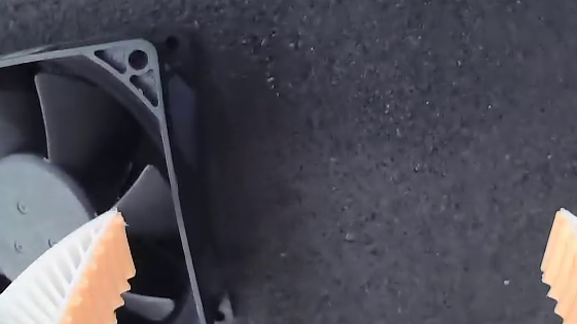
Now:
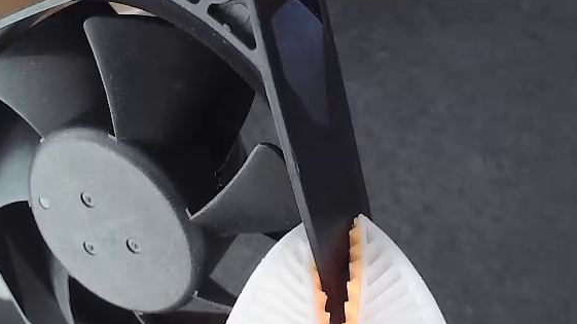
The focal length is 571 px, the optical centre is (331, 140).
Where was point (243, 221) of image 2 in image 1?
moved
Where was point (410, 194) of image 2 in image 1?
out of view
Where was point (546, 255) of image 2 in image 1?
out of view
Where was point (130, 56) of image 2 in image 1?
moved
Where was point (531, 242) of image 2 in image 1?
out of view
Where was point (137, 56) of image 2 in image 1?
moved
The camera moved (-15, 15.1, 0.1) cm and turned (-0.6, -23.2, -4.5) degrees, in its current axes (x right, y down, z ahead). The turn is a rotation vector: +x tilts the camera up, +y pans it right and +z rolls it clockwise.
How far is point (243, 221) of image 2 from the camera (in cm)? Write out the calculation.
In image 1: it moved, so can't triangulate
Depth ≈ 13.7 cm
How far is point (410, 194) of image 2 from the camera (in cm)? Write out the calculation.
In image 1: out of view, so can't triangulate
Depth ≈ 26.7 cm
